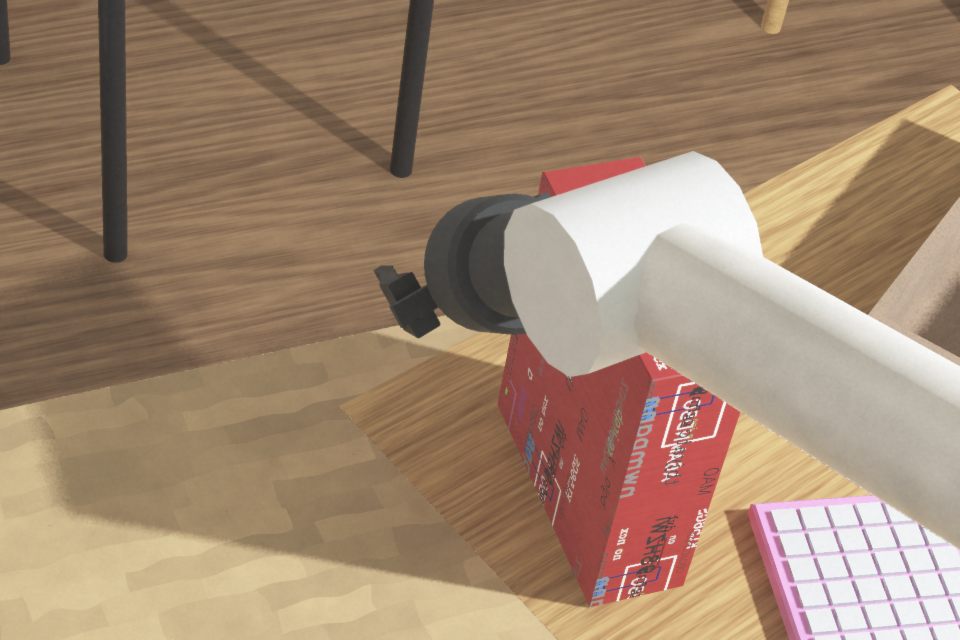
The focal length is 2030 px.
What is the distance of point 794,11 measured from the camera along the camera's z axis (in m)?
2.859

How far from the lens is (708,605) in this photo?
1241 mm

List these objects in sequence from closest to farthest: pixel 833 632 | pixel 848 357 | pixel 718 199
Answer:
1. pixel 848 357
2. pixel 718 199
3. pixel 833 632

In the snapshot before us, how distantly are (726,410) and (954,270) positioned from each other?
410mm

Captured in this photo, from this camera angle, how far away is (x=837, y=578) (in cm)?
124.8

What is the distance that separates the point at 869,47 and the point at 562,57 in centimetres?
44.1

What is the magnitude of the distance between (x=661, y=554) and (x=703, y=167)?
50.1 centimetres

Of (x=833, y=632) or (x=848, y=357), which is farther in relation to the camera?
(x=833, y=632)

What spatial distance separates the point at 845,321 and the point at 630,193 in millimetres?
101

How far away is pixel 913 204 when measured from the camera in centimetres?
151.5

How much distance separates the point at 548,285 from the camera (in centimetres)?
74.5

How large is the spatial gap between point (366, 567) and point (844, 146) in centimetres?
55.0

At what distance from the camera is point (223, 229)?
2.433 m

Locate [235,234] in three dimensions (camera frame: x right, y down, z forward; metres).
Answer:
(-0.292, -0.102, 2.429)

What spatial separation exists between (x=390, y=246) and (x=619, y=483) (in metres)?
1.325

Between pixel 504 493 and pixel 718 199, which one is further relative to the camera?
pixel 504 493

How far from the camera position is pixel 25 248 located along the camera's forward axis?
7.785ft

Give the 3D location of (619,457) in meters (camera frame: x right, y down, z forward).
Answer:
(0.078, 0.077, 1.140)

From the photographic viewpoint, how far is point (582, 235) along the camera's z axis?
0.719m

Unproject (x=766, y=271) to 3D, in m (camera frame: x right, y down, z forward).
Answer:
(0.099, -0.017, 0.705)

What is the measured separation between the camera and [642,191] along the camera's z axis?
2.423ft

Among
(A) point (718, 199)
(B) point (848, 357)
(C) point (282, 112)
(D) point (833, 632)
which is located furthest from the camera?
(C) point (282, 112)
